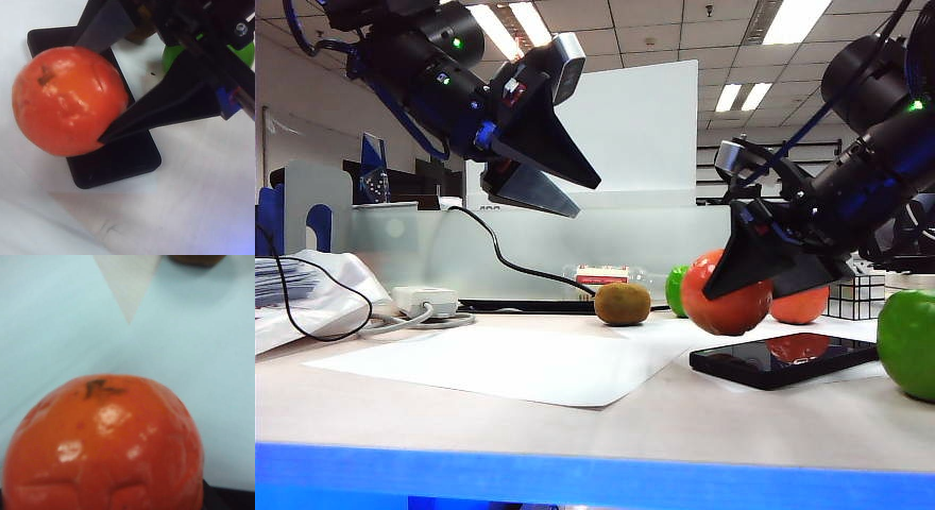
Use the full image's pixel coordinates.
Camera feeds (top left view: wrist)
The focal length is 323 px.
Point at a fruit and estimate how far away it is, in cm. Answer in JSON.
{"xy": [69, 101], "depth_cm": 19.2}
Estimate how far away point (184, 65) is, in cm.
18.0
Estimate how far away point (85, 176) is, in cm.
26.2
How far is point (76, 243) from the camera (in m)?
0.245
